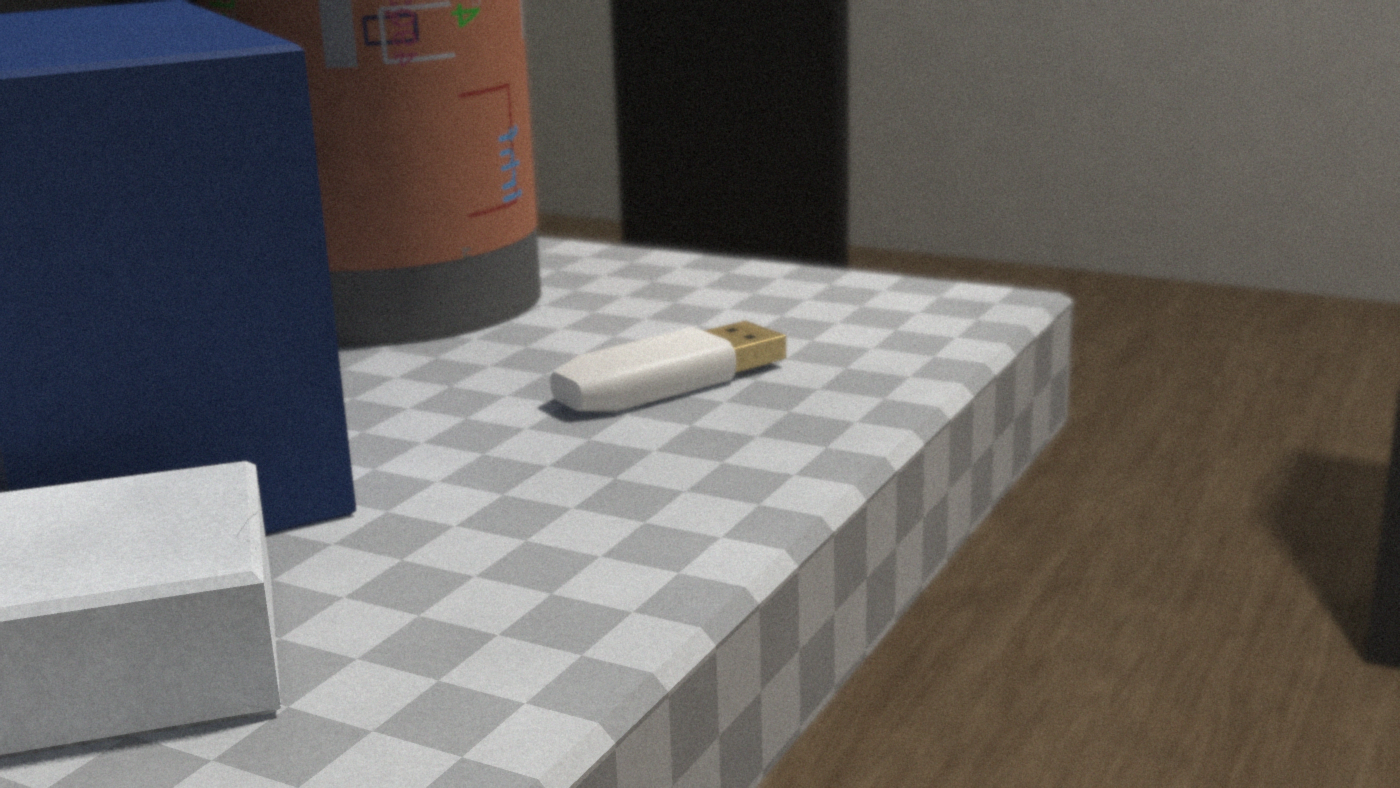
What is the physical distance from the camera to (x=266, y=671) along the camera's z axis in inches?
6.88

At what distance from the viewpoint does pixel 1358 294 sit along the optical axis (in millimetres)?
3061

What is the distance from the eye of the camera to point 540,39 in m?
3.789

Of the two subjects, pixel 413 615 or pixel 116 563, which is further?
pixel 413 615

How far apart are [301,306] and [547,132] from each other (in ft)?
12.184

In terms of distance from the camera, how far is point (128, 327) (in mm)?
205

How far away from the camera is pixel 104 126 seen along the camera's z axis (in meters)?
0.197

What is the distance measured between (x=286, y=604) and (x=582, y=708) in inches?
1.88

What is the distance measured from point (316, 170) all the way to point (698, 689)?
84 millimetres

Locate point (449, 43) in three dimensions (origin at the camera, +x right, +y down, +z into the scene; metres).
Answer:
(-0.045, -0.063, 0.289)

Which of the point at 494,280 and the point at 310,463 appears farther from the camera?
the point at 494,280

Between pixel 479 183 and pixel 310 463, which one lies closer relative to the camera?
pixel 310 463

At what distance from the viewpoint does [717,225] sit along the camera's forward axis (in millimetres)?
2418

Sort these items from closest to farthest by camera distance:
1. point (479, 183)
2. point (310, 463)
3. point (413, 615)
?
point (413, 615), point (310, 463), point (479, 183)

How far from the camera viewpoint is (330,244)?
0.295m

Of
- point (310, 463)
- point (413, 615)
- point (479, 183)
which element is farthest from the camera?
point (479, 183)

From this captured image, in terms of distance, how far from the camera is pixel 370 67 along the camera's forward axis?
28.4 centimetres

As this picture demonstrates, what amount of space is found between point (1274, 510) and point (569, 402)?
2071 mm

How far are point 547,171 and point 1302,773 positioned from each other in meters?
2.673

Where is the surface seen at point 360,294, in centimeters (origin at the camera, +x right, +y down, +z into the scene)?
(-6.3, -1.9, 29.8)

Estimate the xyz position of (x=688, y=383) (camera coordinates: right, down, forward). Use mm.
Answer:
(-2, -2, 269)

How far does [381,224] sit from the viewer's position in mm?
294

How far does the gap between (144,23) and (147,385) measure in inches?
2.32
